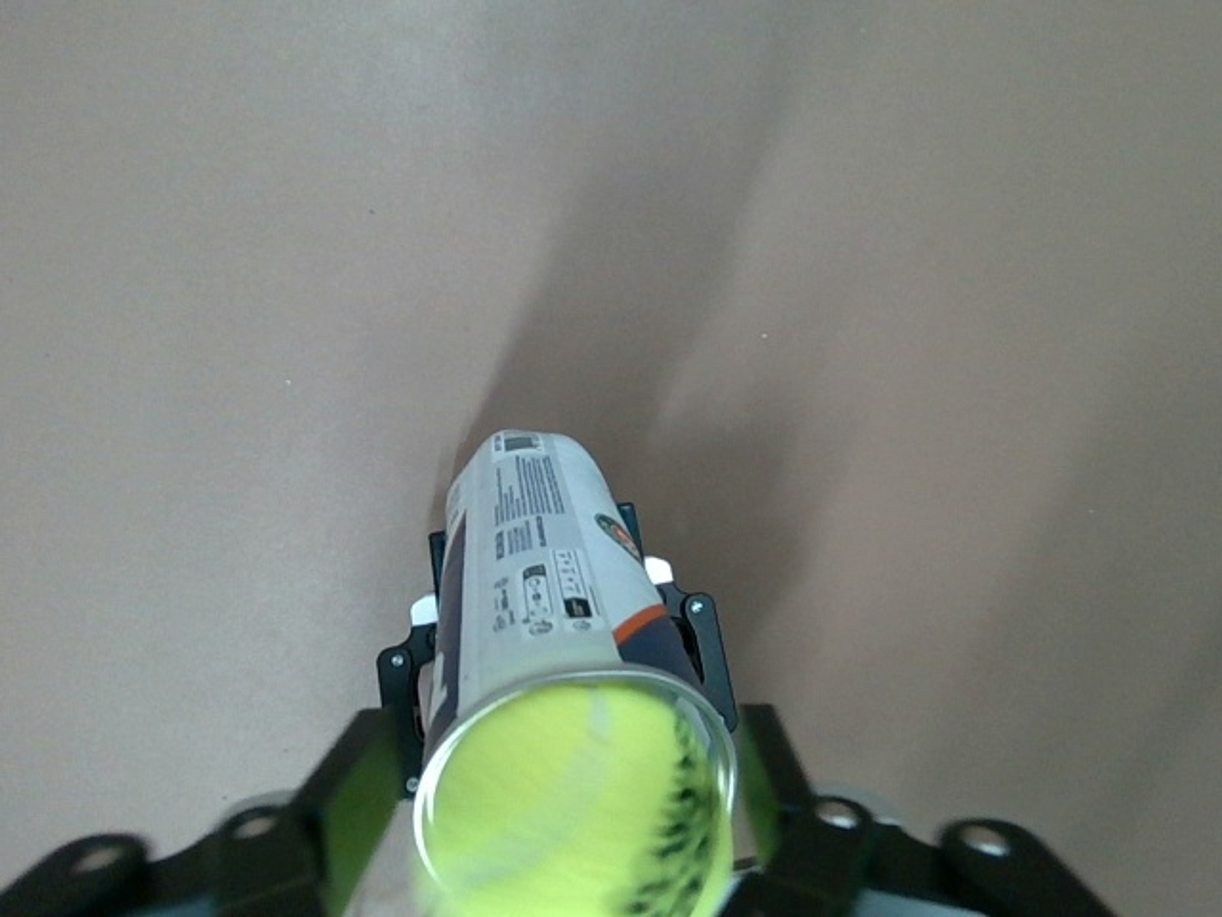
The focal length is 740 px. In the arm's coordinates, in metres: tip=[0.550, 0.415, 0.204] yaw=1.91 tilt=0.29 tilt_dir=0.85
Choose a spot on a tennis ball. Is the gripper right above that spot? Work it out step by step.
Tennis ball: pixel (575, 803)
Spot straight below the gripper: (566, 730)
Error right in the picture ≈ 0.000 m
Error up in the picture ≈ -0.002 m
Picture right, in the arm's axes = (cos(yaw), sin(yaw)) = (cos(1.91), sin(1.91)) = (-0.333, 0.943)
Picture up, in the arm's axes = (-sin(yaw), cos(yaw)) = (-0.943, -0.333)
Move = error right × picture right + error up × picture up = 0.000 × (-0.333, 0.943) + (-0.002) × (-0.943, -0.333) = (0.002, 0.001) m
Goal = tip + move = (0.550, 0.415) + (0.002, 0.001) = (0.552, 0.416) m
Length of the move = √(0.002² + 0.001²) = 0.002 m
Lined up (within 0.02 m)? 0.002 < 0.02, so yes
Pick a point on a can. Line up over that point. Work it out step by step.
Can: pixel (548, 600)
Spot straight below the gripper: (566, 730)
Error right in the picture ≈ -0.002 m
Error up in the picture ≈ 0.020 m
Picture right, in the arm's axes = (cos(yaw), sin(yaw)) = (cos(1.91), sin(1.91)) = (-0.333, 0.943)
Picture up, in the arm's axes = (-sin(yaw), cos(yaw)) = (-0.943, -0.333)
Move = error right × picture right + error up × picture up = -0.002 × (-0.333, 0.943) + 0.020 × (-0.943, -0.333) = (-0.018, -0.009) m
Goal = tip + move = (0.550, 0.415) + (-0.018, -0.009) = (0.532, 0.406) m
Length of the move = √((-0.018)² + (-0.009)²) = 0.02012 m
Lined up before moving (within 0.02 m)? 0.02012 ≥ 0.02, so no
